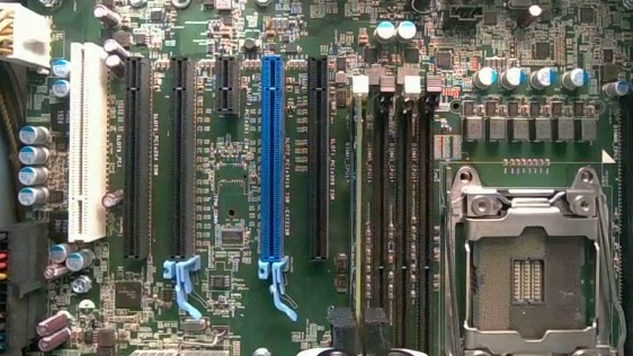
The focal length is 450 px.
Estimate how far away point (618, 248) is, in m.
0.204
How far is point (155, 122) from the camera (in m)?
0.204
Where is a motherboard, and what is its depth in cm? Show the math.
Position in the image: (282, 150)
Edges: (26, 186), (618, 183)
Size in the image = √((618 − 26)² + (186 − 183)²) = 592 px
Physical size ≈ 27.2 cm
Distance from the camera = focal length × physical size ÷ size in the image = 450 × 27.2 ÷ 592 = 20.7 cm
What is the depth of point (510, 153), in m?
0.205
